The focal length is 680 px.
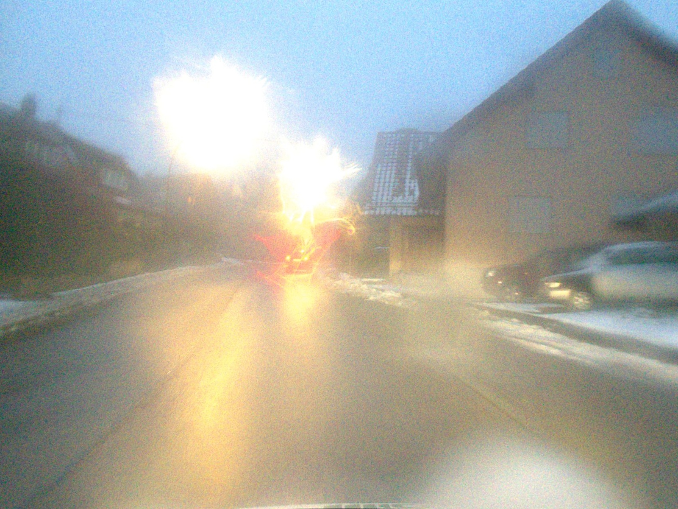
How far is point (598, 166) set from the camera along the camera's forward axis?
74.5 ft

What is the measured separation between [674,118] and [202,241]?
33.5m

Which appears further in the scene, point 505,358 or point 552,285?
point 552,285

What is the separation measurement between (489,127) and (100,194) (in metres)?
15.6

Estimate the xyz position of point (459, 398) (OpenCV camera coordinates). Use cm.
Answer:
(133, 150, 750)

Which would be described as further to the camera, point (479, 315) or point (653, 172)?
point (653, 172)

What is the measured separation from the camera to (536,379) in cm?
847

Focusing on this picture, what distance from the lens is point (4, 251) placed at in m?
17.1

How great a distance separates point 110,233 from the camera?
85.6ft

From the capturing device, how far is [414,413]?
670 centimetres

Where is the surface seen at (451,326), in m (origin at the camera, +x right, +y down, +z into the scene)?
(2.44, 1.49, 14.90)

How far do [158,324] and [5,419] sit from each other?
804 centimetres

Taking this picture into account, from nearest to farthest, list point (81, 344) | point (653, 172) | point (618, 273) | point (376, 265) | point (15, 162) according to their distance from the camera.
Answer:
point (81, 344)
point (15, 162)
point (618, 273)
point (653, 172)
point (376, 265)

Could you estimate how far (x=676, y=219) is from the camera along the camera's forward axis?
2112 cm

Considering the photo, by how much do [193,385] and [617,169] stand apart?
18.7 m

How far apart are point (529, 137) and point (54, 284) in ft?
51.8

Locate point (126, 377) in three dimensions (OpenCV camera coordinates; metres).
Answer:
(-2.59, 1.43, 8.36)

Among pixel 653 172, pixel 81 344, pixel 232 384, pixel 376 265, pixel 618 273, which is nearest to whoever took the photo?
pixel 232 384

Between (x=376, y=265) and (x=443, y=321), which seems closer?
(x=443, y=321)

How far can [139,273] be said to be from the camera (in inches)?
1293

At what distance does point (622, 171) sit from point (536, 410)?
1793 centimetres

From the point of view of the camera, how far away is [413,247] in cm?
3208

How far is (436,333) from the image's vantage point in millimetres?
13252
